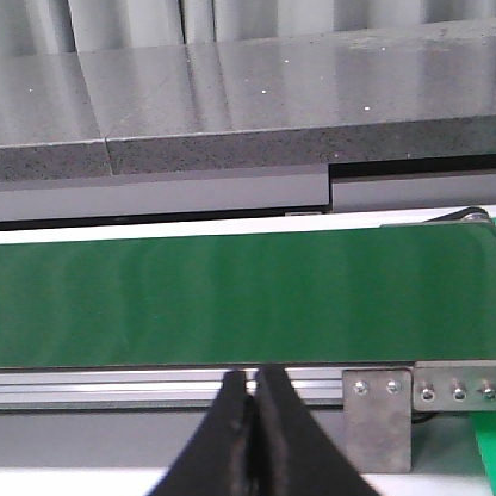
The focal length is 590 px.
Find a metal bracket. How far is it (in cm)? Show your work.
Position in the image: (376, 394)
Edges: (346, 421), (410, 419)
Size in pixels = sqrt((410 - 346)^2 + (421 - 419)^2) = 64 px
Actual size: about 3.2 cm
Distance = focal length * actual size / size in pixels = 590 * 3.2 / 64 = 29.5 cm
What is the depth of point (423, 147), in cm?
56.3
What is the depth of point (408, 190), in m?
0.603
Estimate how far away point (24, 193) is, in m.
0.637
